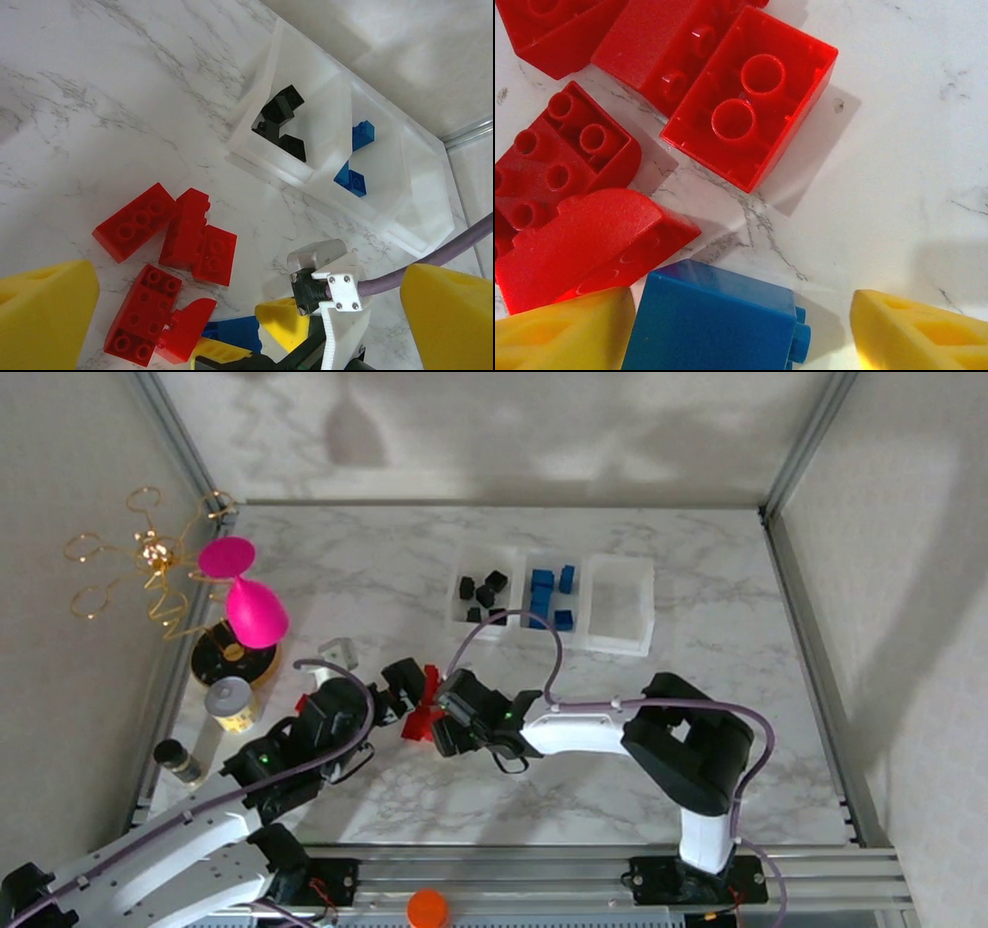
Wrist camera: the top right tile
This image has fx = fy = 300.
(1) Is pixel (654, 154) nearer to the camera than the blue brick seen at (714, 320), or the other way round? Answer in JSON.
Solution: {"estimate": "blue brick seen at (714, 320)"}
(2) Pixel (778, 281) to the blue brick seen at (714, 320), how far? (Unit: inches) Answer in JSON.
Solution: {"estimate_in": 1.3}
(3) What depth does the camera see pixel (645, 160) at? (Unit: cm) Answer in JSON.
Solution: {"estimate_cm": 11.3}
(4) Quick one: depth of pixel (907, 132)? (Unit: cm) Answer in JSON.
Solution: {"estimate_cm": 10.2}
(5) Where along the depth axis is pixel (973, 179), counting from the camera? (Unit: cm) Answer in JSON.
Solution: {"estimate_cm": 9.7}
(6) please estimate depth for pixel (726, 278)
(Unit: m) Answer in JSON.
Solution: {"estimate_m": 0.093}
